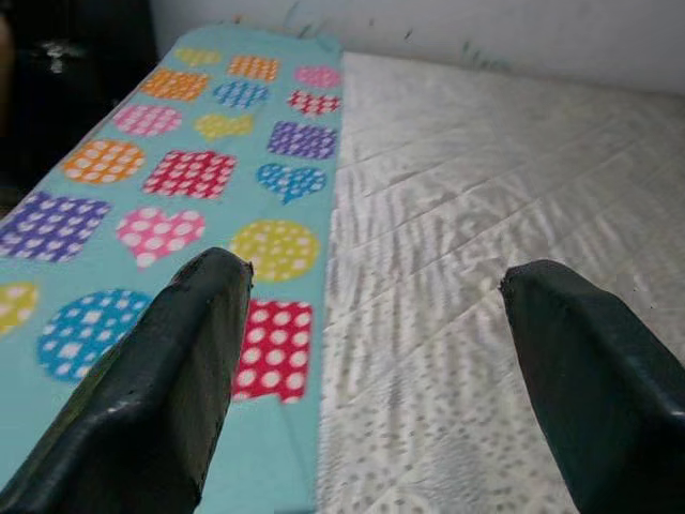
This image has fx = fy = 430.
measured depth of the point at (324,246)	66 cm
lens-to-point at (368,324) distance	56 cm
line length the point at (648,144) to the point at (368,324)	96 cm
